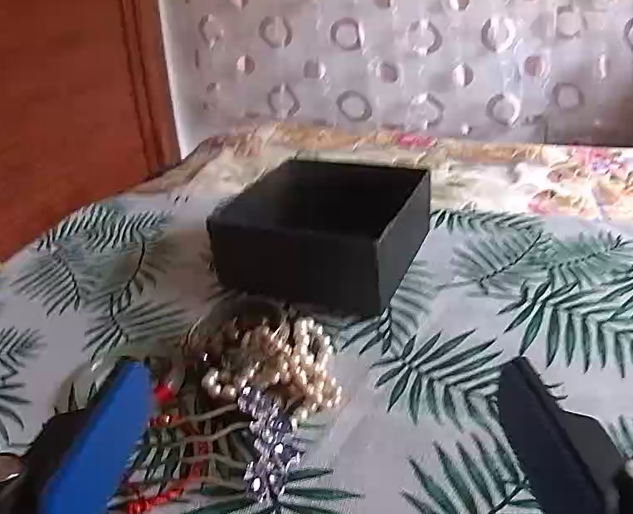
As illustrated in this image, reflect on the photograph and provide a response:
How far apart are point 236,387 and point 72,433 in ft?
0.594

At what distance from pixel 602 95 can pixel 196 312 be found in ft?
6.734

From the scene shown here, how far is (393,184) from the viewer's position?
1.329 ft

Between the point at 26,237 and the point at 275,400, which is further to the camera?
the point at 26,237

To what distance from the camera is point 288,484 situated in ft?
0.737

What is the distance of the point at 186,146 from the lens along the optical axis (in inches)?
98.83

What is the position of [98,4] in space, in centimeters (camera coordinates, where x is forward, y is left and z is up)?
(113.8, 57.8, 65.6)

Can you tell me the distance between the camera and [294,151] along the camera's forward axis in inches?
57.16

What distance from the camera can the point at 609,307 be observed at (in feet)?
0.995

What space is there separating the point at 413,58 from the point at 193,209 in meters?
1.769

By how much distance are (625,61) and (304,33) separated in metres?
1.380

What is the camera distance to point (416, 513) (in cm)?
20.3

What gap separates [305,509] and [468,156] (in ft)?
4.185

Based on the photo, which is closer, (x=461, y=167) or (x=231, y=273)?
(x=231, y=273)

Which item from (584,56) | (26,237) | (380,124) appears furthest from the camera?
(380,124)

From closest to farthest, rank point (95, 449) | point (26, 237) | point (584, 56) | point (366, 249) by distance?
point (95, 449)
point (366, 249)
point (26, 237)
point (584, 56)

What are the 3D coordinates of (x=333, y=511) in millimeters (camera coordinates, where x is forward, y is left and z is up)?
(209, -7, -114)

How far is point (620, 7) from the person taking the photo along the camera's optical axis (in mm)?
1606

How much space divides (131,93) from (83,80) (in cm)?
20.9

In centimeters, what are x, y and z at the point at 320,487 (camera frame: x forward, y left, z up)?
(22.1, -0.2, -10.7)

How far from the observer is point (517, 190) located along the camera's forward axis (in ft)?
3.779

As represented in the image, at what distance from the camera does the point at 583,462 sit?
73 mm
